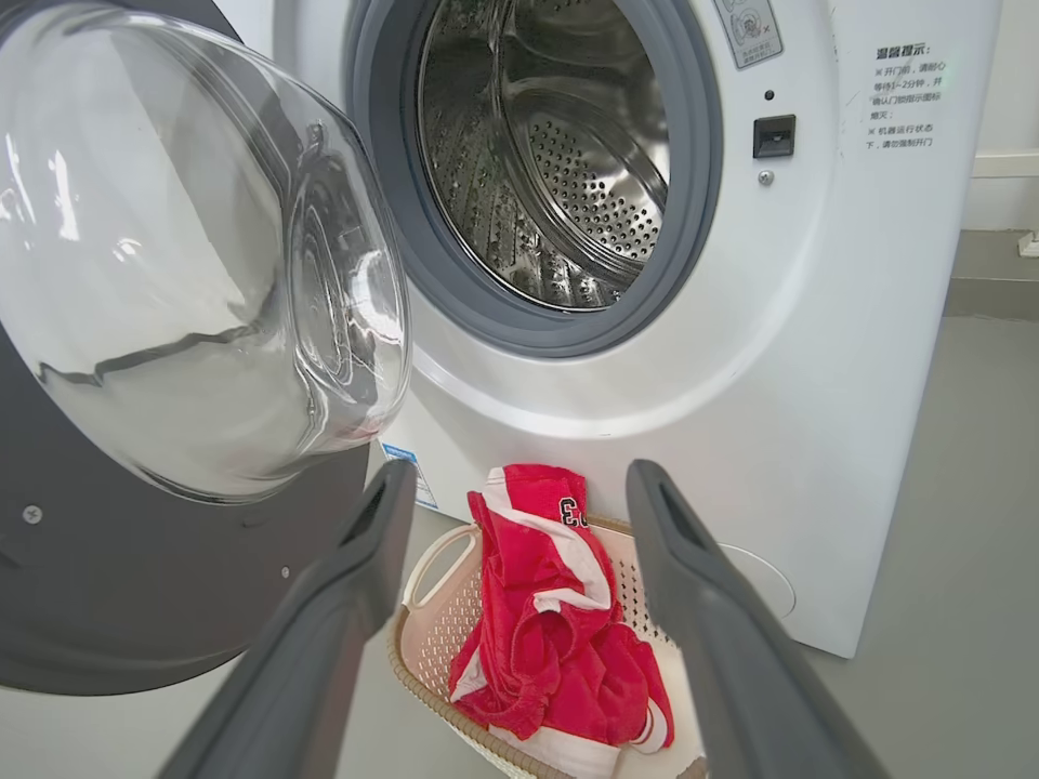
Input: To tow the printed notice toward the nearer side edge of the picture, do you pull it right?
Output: Yes
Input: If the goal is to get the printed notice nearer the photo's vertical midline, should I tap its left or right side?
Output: Right
